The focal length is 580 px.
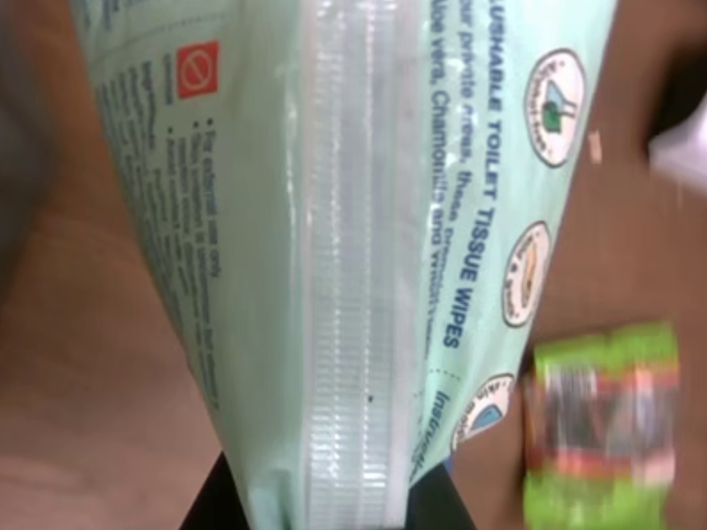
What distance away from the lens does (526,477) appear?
47.0cm

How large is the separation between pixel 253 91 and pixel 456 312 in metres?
0.031

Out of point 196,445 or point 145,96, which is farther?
point 196,445

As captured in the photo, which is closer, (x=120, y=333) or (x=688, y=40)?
(x=120, y=333)

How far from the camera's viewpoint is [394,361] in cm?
5.9

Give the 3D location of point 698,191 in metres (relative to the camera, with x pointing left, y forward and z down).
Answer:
(-0.301, 0.520, -0.065)

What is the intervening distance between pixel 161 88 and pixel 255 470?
0.141ft

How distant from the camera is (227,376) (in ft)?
0.205

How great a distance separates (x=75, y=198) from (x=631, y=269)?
44.3cm

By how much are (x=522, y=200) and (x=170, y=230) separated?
40 mm

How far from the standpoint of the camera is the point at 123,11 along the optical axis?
62mm

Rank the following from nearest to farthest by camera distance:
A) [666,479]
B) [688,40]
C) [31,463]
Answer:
[31,463] < [666,479] < [688,40]

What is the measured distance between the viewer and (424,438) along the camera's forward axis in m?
0.064

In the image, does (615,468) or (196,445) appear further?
(615,468)

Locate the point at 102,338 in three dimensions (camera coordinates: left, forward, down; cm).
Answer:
(17.4, 39.0, 5.1)

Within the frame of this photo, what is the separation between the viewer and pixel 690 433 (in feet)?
1.683

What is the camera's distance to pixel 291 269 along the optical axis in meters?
0.057

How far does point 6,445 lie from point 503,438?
36.3 centimetres

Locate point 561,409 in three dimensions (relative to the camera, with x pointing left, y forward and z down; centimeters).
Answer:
(-15.7, 44.8, 11.0)

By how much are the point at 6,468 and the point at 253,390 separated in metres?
0.403

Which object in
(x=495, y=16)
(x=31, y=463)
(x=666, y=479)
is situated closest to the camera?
(x=495, y=16)

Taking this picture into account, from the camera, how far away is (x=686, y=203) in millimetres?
516

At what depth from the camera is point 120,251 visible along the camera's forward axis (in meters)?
0.394
